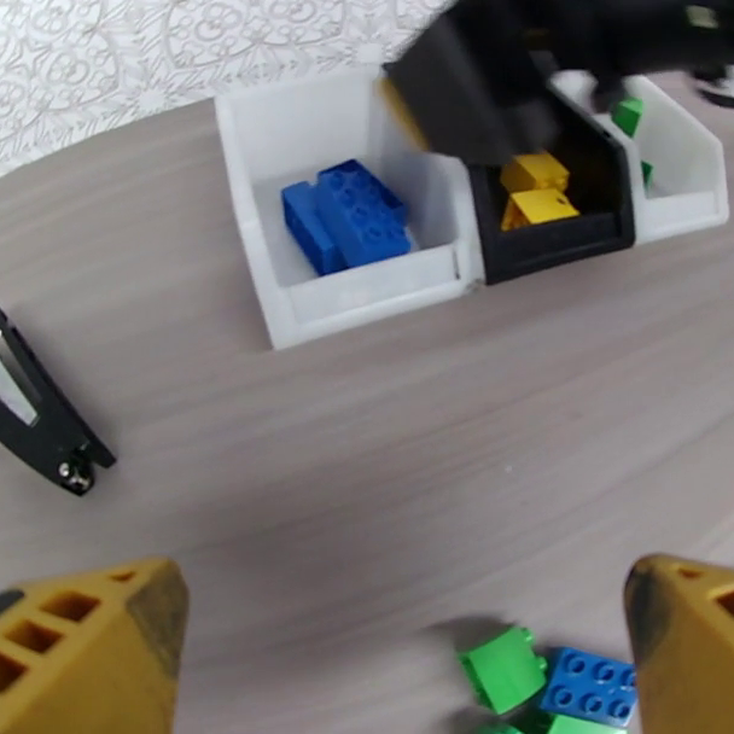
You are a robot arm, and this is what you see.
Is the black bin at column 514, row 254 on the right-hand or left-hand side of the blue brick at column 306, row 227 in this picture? right
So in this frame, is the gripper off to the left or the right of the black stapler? right
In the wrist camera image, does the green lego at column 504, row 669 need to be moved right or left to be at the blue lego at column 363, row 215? left
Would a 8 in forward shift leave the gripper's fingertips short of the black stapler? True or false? false
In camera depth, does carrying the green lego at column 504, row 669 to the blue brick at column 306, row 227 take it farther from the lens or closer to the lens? farther
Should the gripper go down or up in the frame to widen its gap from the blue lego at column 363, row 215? down
